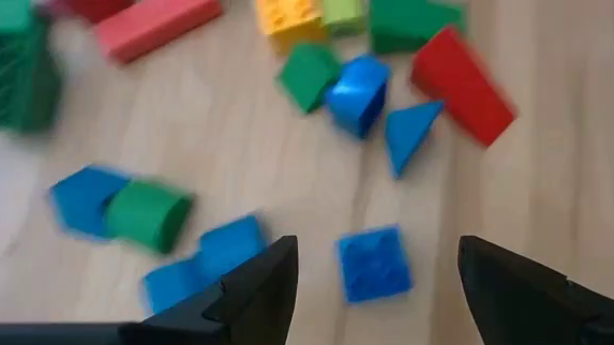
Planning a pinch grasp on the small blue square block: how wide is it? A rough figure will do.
~0.03 m
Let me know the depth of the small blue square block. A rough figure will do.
~0.17 m
